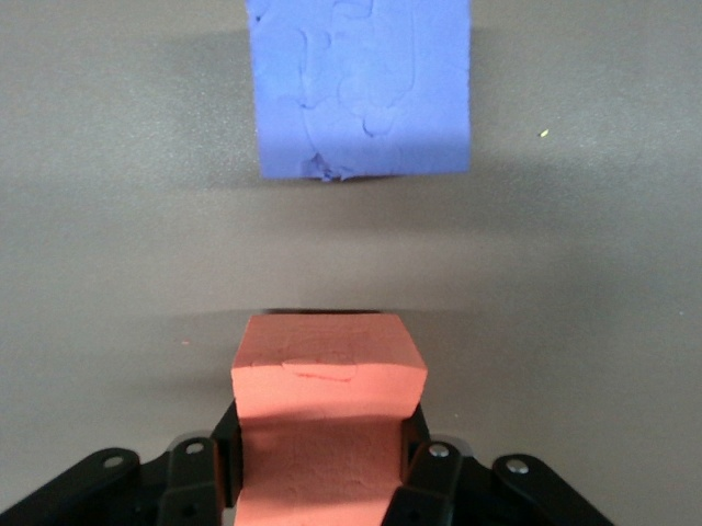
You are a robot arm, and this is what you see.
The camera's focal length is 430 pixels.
Measured from the camera, point column 521, row 251 is 191mm away.
The distance between the lens and the cube @ column 327, row 411 is 135mm.
The distance from the camera to point column 348, row 288 is 191mm.
Of the purple block @ column 361, row 87 and point column 29, row 54, the one farther from the camera is point column 29, row 54.
Relative to the camera, point column 71, row 498 sits at a depth of 96mm.
